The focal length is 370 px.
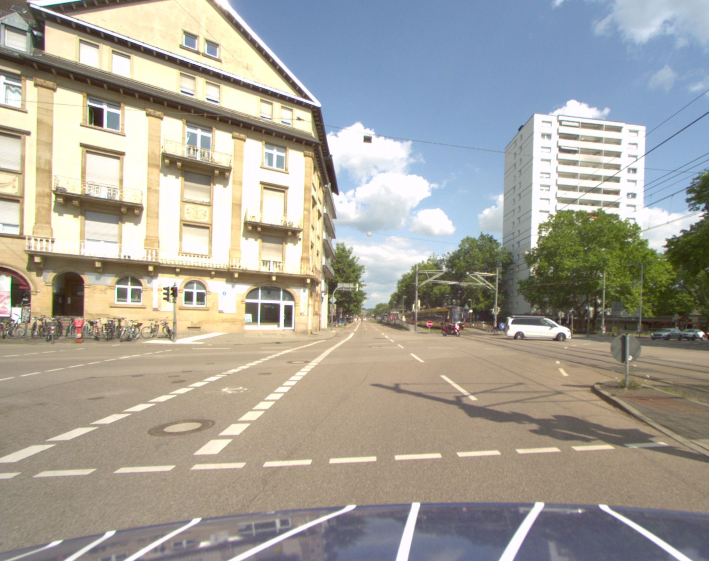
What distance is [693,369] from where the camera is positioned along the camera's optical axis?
35.5ft

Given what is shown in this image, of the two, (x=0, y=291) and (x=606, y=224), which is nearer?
(x=0, y=291)

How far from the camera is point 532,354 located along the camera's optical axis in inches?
653

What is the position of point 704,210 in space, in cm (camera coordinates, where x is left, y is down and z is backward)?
(-3044, -625, -2786)

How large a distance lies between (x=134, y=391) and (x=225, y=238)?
68.9 ft

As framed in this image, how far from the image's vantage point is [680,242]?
28.3 metres

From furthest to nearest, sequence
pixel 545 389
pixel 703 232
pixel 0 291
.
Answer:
pixel 0 291 → pixel 703 232 → pixel 545 389

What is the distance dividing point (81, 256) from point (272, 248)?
35.9ft

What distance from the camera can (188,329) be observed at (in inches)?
1073

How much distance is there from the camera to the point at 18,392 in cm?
898

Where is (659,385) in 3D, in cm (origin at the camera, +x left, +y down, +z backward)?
(-812, 274, -827)

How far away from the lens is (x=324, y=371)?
435 inches

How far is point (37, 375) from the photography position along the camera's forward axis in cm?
1117

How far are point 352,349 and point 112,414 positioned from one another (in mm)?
12802

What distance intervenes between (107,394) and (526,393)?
906 cm

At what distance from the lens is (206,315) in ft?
90.8

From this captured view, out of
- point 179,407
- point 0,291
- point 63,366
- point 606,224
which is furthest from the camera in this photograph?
point 606,224

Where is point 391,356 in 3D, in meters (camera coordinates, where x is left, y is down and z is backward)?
(-1.61, 3.23, -15.11)

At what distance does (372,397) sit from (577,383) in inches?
220

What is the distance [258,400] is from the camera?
24.8ft

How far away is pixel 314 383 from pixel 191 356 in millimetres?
8443

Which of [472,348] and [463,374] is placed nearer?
[463,374]
